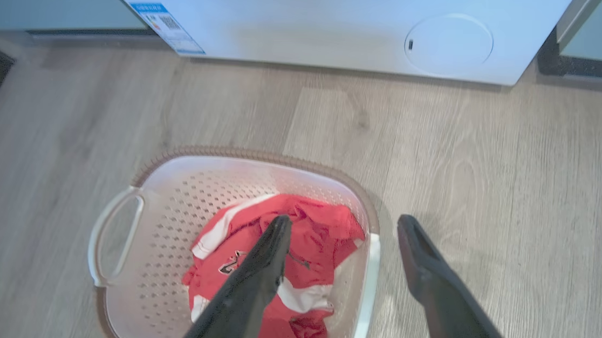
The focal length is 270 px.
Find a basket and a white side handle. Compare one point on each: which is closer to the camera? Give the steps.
Basket: pixel (197, 178), depth ≈ 33.9 cm
White side handle: pixel (132, 194), depth ≈ 29.3 cm
Comparison: 29.3 < 33.9
Answer: white side handle
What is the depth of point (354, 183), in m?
0.270
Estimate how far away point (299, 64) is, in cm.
45.0
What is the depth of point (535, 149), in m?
0.387
